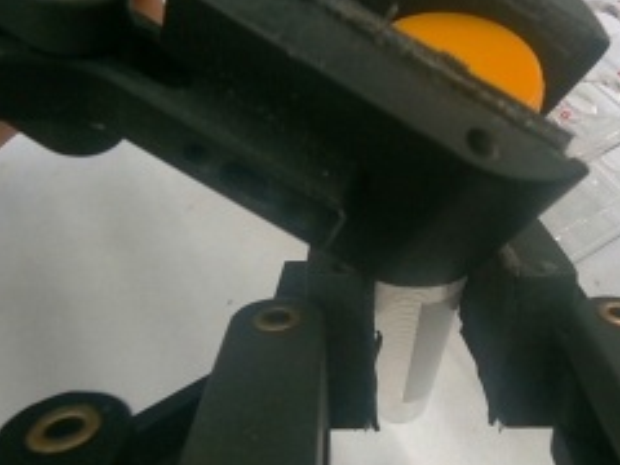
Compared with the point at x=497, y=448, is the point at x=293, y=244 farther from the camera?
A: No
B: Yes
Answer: B
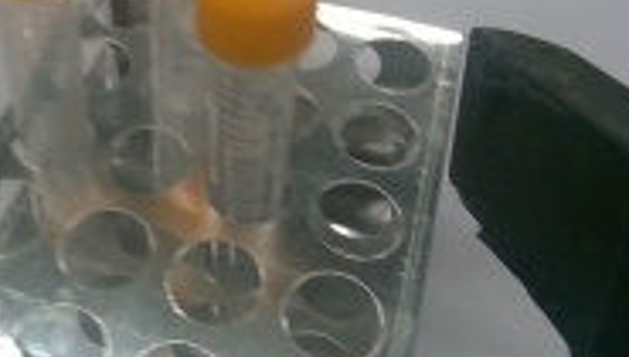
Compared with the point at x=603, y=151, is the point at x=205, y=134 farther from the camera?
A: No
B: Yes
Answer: B
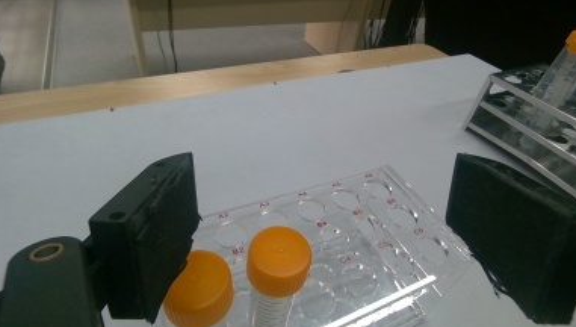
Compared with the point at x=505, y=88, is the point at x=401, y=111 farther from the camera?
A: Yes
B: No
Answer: A
